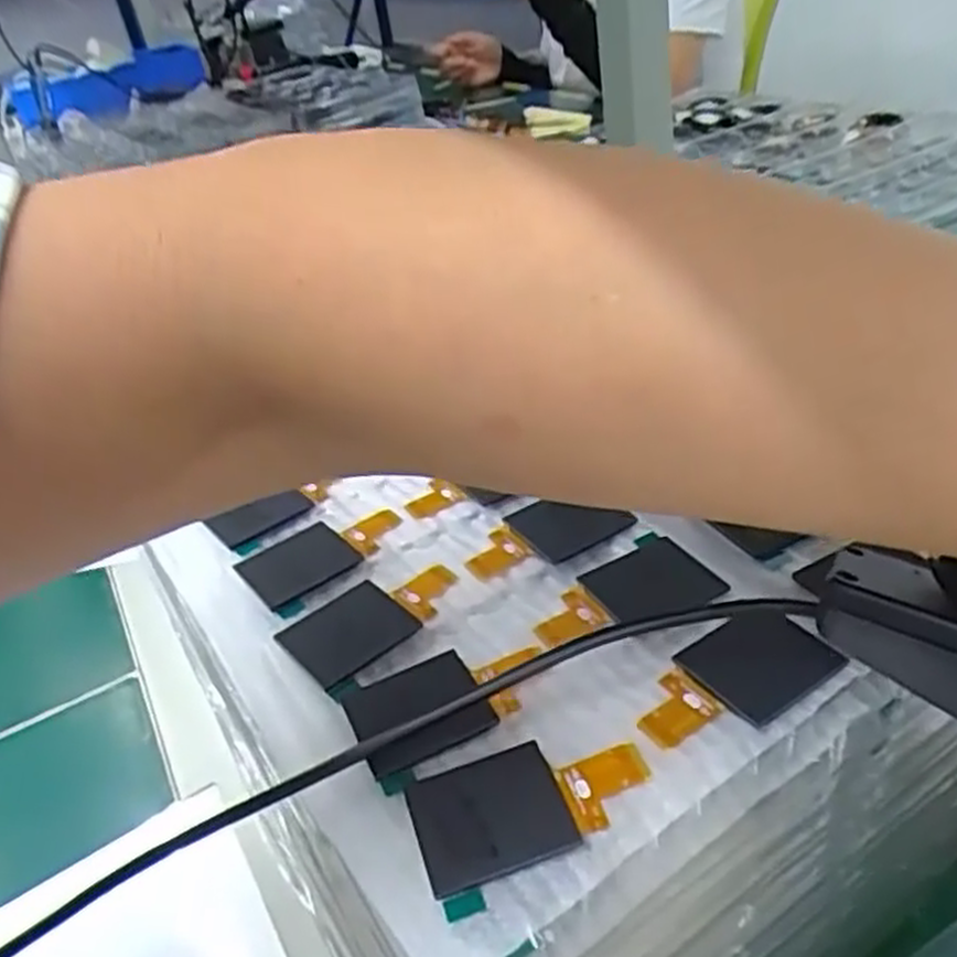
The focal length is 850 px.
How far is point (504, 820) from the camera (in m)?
0.18
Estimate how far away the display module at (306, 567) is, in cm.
26.7
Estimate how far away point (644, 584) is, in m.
0.23
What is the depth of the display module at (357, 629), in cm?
24.0
